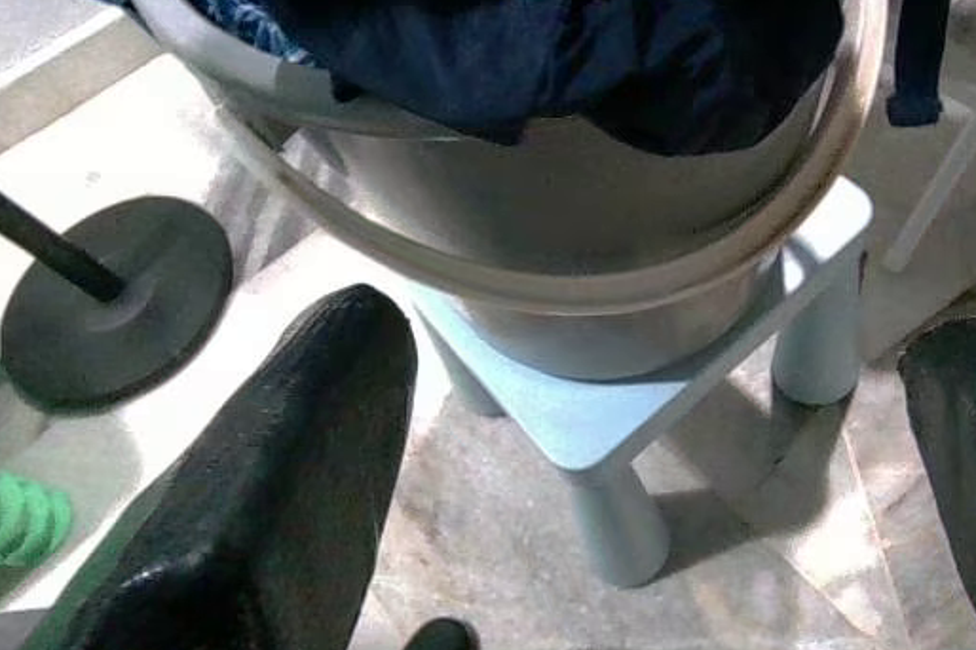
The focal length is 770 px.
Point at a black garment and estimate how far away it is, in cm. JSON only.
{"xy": [663, 12], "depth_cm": 19.0}
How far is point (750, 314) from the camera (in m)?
0.53
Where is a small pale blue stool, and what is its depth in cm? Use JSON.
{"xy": [591, 426], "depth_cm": 52.0}
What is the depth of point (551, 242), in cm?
31.8
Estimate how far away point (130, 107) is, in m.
1.12
